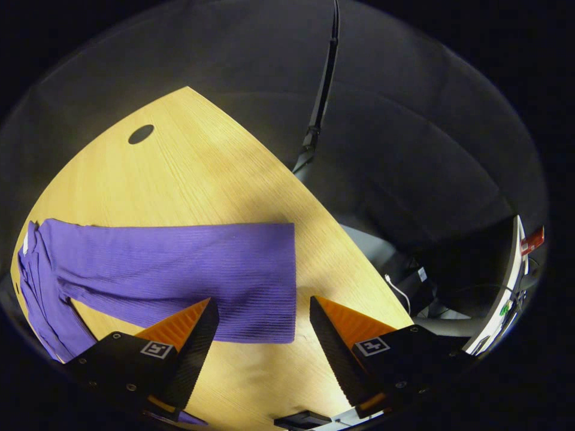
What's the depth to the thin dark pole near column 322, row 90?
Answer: From where the picture was taken, the thin dark pole near column 322, row 90 is about 0.470 m away.
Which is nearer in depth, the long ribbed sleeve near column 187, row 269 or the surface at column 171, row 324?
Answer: The nearer to the camera, of the long ribbed sleeve near column 187, row 269 and the surface at column 171, row 324, is the surface at column 171, row 324.
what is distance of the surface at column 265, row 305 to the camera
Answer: The range from the camera to the surface at column 265, row 305 is 0.150 m.
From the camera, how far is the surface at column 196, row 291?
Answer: By my estimate, the surface at column 196, row 291 is 0.151 m from the camera.
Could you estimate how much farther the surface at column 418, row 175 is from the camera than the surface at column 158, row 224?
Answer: Along the viewing axis, the surface at column 418, row 175 lies beyond the surface at column 158, row 224 by 0.271 m.
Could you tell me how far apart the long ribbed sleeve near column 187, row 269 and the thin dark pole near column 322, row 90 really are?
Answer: The segment joining the long ribbed sleeve near column 187, row 269 and the thin dark pole near column 322, row 90 has a length of 0.623 m.
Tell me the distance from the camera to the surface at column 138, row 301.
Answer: The photo places the surface at column 138, row 301 at a depth of 0.136 m.
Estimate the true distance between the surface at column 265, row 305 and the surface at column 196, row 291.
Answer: Between the surface at column 265, row 305 and the surface at column 196, row 291, the distance is 0.065 m.
